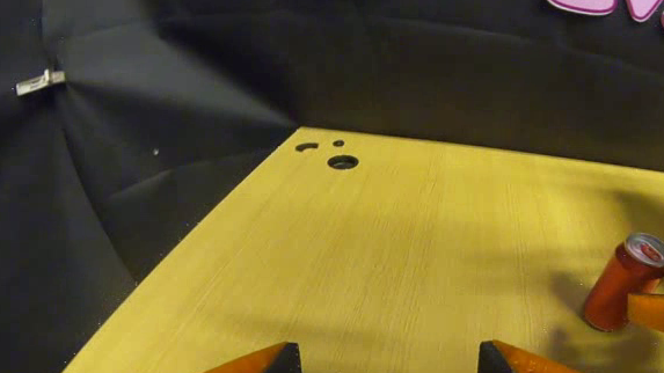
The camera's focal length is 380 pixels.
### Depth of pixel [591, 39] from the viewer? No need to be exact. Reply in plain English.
Maybe 43 centimetres.

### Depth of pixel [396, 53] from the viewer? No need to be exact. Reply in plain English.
Maybe 56 centimetres.

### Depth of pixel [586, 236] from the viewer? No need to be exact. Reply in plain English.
Maybe 43 centimetres.

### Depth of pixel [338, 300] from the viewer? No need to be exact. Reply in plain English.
Maybe 37 centimetres.

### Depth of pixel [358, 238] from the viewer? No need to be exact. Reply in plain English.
Maybe 47 centimetres.

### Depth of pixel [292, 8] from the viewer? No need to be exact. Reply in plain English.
Maybe 54 centimetres.

